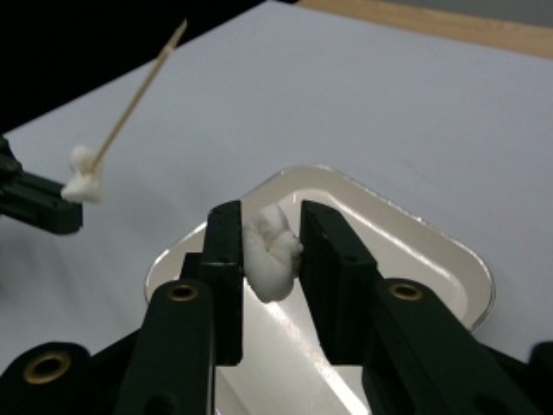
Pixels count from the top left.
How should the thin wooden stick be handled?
Gently, avoiding its pointed end

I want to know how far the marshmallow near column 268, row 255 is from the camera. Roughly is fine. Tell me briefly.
Around 9 cm.

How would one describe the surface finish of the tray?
The tray has a smooth, glossy surface with bright streaks of reflected light.

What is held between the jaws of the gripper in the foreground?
A lumpy white object

